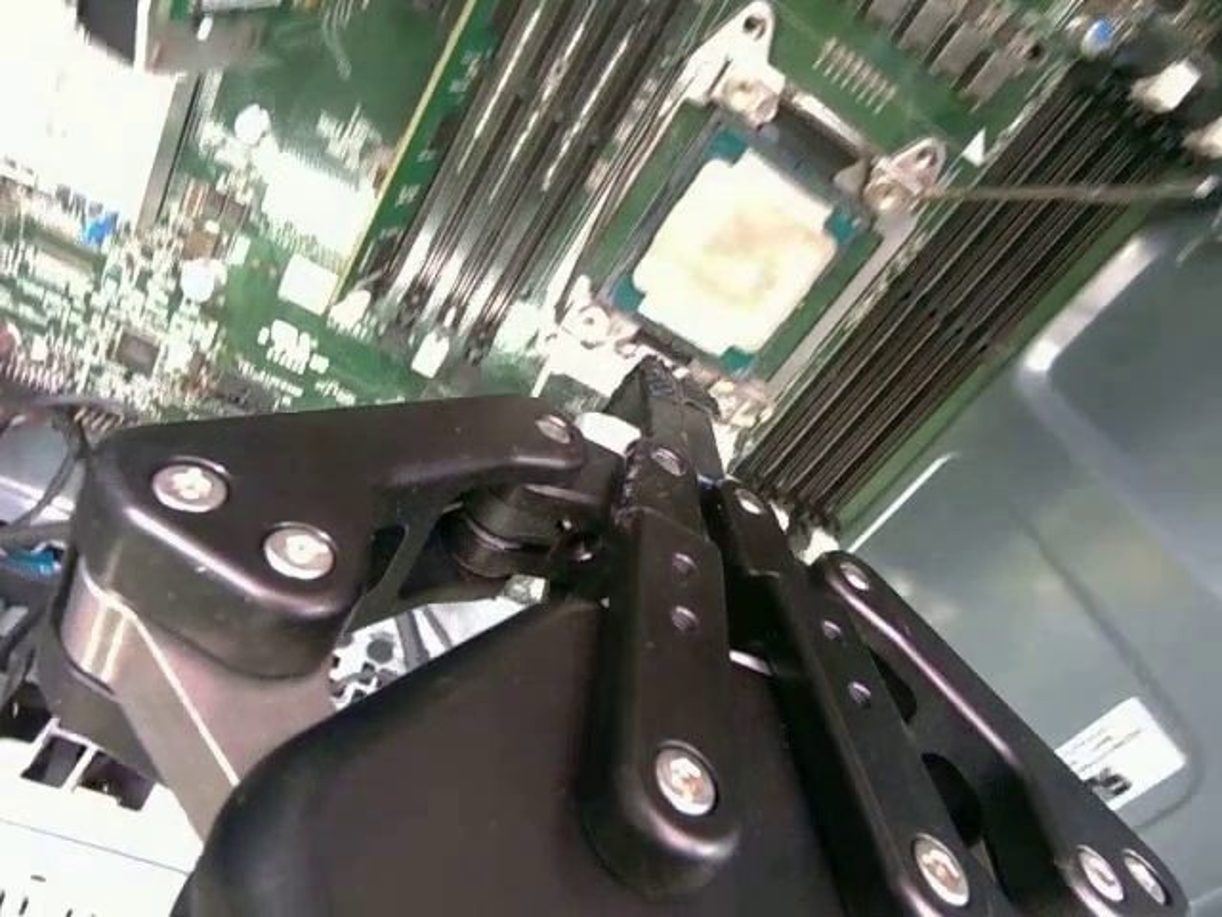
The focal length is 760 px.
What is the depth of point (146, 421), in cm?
23.1
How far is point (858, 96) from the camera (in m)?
0.185
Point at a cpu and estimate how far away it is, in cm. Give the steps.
Pixel: (745, 237)
Edge pixels: (682, 333), (789, 181)
Size in pixels = √((789 − 682)² + (333 − 181)²) = 186 px
Physical size ≈ 4.7 cm
Depth = focal length × physical size ÷ size in pixels = 760 × 4.7 ÷ 186 = 19.2 cm
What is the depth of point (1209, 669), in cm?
14.4
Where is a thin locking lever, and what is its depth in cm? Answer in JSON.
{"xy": [1070, 188], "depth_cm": 19.5}
